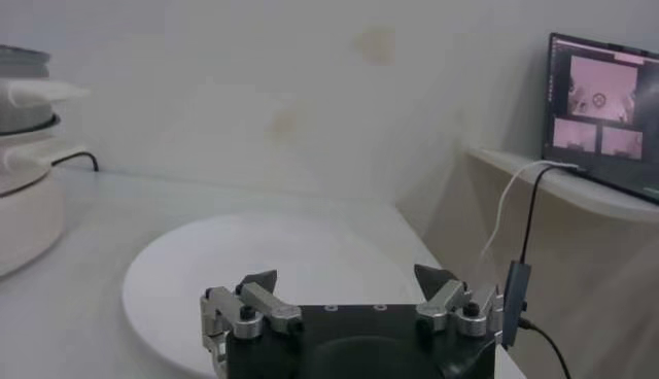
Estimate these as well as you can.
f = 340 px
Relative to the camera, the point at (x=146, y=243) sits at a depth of 45 cm.
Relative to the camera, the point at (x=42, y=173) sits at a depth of 38 cm.
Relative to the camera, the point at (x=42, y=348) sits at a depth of 28 cm.
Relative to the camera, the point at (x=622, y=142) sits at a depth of 68 cm.
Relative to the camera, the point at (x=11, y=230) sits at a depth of 34 cm.
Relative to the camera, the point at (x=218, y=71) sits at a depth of 64 cm.
